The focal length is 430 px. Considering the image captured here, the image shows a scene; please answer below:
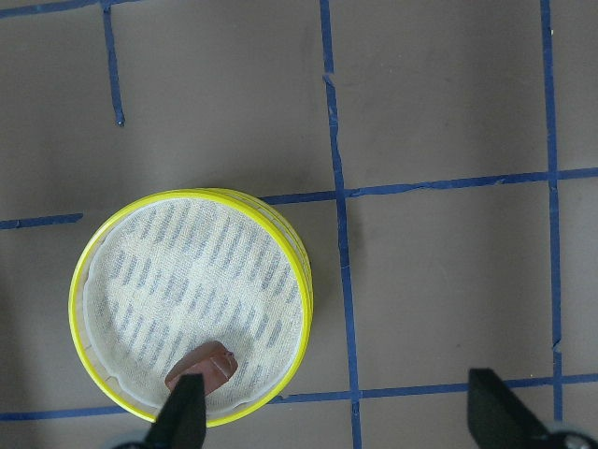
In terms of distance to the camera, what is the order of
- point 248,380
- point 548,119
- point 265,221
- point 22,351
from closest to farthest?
point 265,221 < point 248,380 < point 548,119 < point 22,351

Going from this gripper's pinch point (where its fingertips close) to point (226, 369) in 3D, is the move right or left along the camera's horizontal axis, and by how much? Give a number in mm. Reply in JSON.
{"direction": "left", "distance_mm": 83}

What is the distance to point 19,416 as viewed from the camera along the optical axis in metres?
0.534

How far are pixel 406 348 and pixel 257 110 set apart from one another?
32.2 centimetres

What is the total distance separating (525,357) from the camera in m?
0.500

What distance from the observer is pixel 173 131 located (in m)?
0.487

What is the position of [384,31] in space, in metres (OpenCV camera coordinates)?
(0.086, -0.206, 0.467)

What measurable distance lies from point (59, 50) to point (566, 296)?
0.637 metres

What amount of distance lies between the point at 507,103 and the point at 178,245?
37.8 centimetres

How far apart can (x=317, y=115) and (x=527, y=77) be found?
23.1 centimetres

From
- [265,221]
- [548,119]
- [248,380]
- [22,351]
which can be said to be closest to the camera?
[265,221]

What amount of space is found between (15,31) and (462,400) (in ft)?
2.183

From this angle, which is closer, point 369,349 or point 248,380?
point 248,380

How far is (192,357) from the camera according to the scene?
41.3 cm

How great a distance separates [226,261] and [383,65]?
10.61 inches

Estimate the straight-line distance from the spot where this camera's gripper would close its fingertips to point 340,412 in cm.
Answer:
39.6

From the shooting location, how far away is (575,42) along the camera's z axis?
0.460 meters

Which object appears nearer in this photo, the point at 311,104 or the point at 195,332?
the point at 195,332

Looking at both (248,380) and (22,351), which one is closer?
(248,380)

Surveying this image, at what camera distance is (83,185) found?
498mm

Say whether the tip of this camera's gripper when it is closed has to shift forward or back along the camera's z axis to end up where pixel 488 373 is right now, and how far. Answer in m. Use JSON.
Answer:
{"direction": "back", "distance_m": 0.020}

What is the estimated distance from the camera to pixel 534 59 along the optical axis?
0.464 m

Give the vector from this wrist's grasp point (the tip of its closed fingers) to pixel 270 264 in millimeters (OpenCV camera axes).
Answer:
(-43, -19, 253)

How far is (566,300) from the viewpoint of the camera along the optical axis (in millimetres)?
491

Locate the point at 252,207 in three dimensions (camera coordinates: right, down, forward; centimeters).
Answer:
(-4.8, -1.3, 39.6)

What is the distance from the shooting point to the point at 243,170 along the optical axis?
0.489m

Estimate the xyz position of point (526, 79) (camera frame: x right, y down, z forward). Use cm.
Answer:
(24.0, -15.4, 46.7)
